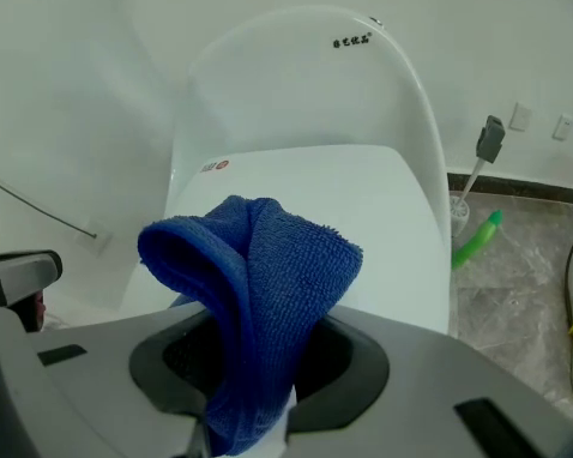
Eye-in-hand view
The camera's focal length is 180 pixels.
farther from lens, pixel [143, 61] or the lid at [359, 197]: Pixel [143, 61].
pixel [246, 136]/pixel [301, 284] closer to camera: Pixel [301, 284].
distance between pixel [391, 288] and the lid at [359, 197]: 9 cm.
